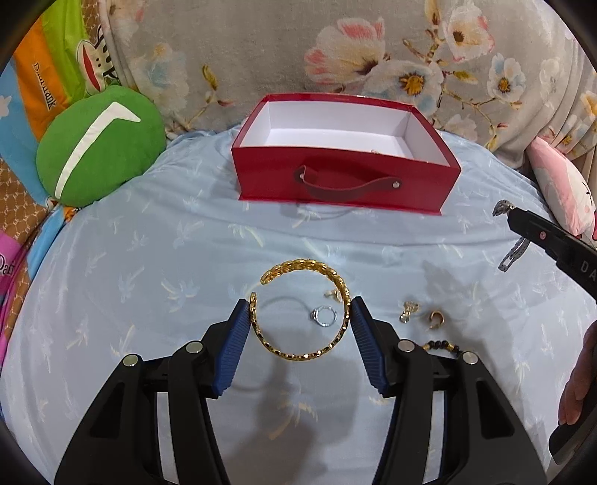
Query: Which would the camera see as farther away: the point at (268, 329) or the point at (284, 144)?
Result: The point at (284, 144)
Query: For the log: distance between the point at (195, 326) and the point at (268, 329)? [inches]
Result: About 2.9 inches
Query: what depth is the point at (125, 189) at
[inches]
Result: About 14.9 inches
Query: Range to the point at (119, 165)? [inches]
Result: About 15.1 inches
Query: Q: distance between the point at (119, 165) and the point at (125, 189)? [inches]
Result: About 3.0 inches
